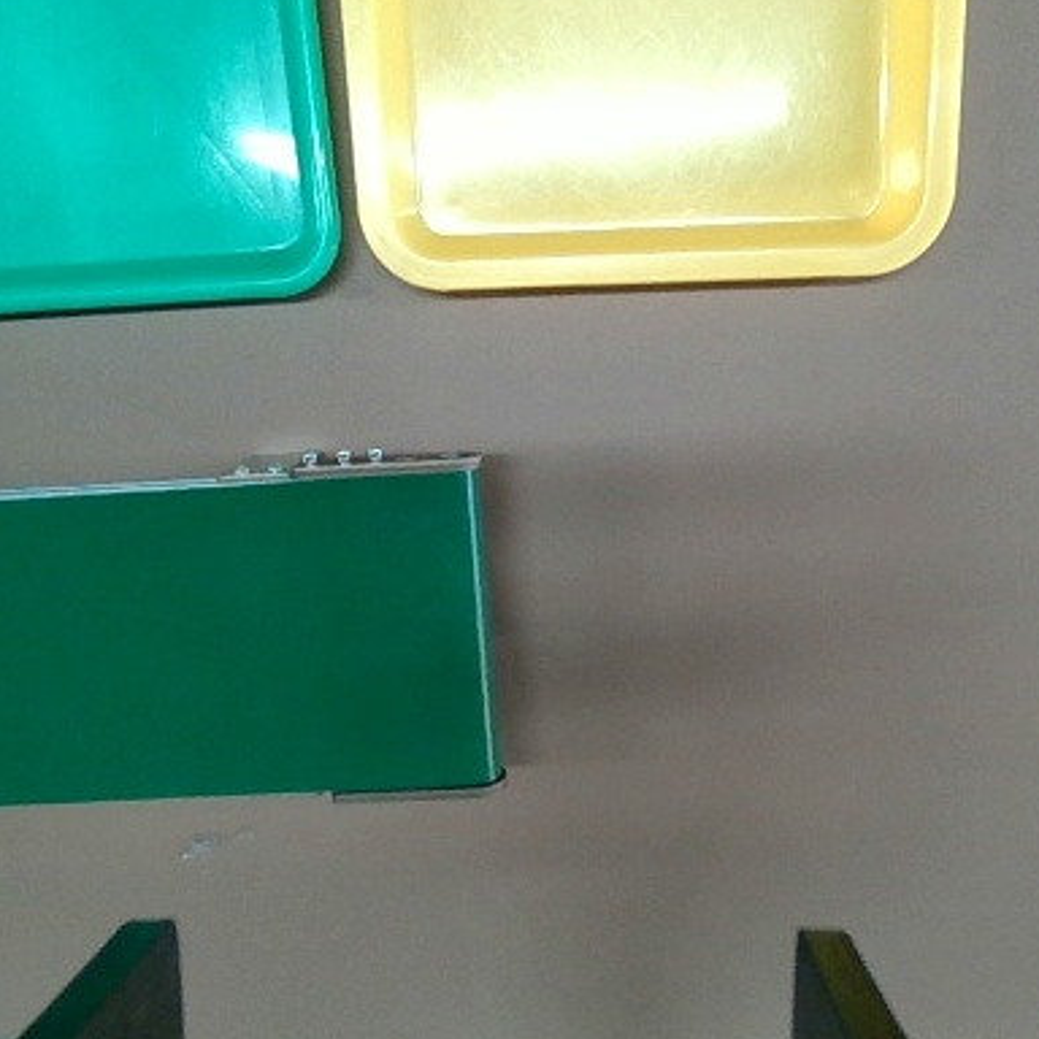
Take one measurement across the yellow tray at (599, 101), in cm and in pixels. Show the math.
Real size ≈ 26.3 cm
Edges: (353, 104), (956, 104)
Apparent size = 956 - 353 = 603 px
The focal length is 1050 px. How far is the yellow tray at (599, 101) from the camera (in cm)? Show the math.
Distance = focal length * real size / apparent size = 1050 * 26.3 / 603 = 45.8 cm
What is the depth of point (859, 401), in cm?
51.4
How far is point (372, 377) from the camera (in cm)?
51.4
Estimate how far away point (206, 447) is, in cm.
52.4
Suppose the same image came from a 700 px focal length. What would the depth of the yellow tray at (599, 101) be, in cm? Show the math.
Distance = focal length * real size / apparent size = 700 * 26.3 / 603 = 30.5 cm
